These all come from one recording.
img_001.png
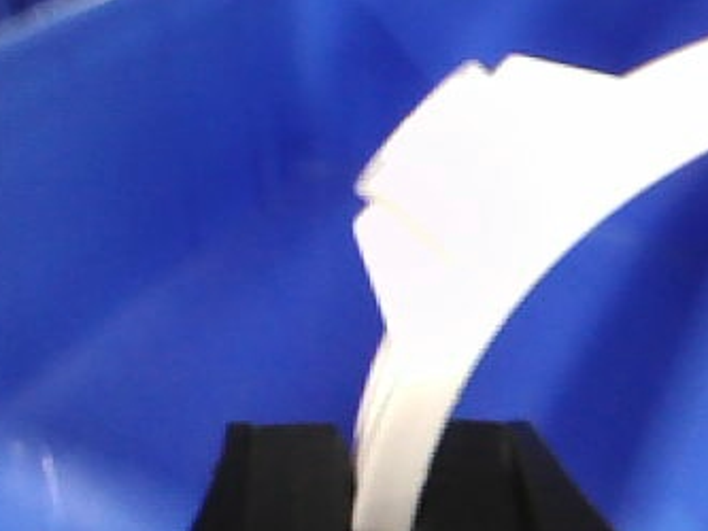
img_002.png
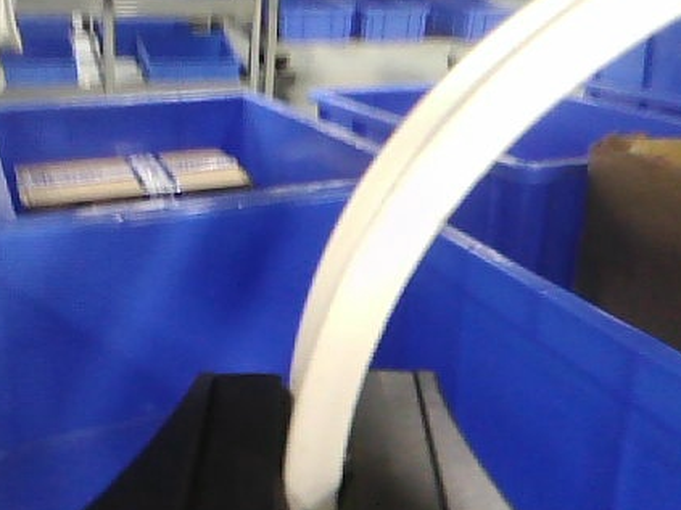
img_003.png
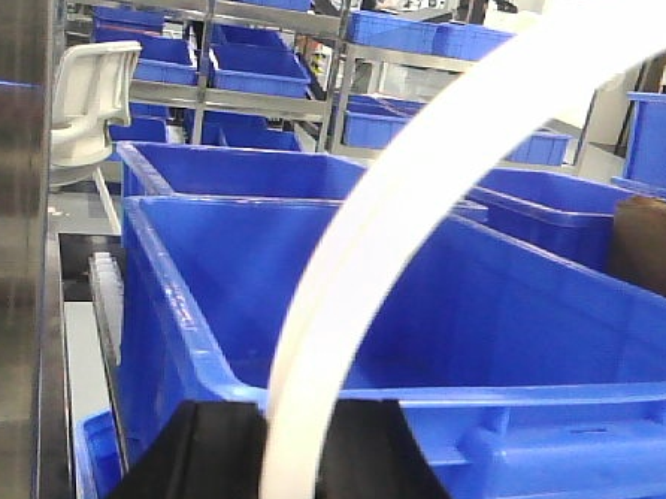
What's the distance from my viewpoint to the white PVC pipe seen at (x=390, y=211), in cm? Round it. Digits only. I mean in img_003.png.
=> 9
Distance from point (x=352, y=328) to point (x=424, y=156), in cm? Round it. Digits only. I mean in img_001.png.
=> 42
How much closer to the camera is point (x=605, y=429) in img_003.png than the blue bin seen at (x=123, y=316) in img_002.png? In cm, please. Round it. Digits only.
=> 24
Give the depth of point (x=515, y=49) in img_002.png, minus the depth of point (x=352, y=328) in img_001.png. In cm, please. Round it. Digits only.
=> -44
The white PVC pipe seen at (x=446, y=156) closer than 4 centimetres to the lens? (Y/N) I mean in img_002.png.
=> N
